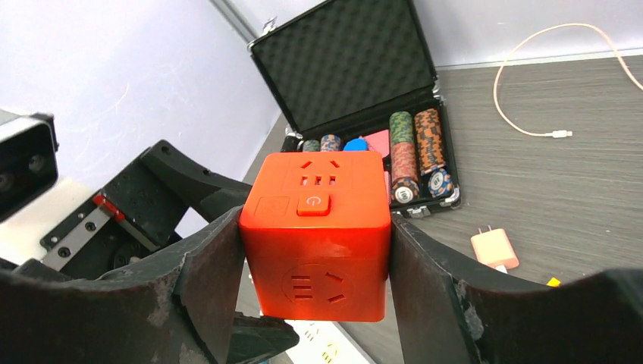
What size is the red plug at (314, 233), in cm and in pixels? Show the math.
Real span ≈ 7.6 cm
Opposite edges: (314, 153), (314, 319)
Span in pixels = 319 - 153 = 166 px
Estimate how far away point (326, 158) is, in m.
0.16
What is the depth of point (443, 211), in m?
0.48
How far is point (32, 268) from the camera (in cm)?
13.6
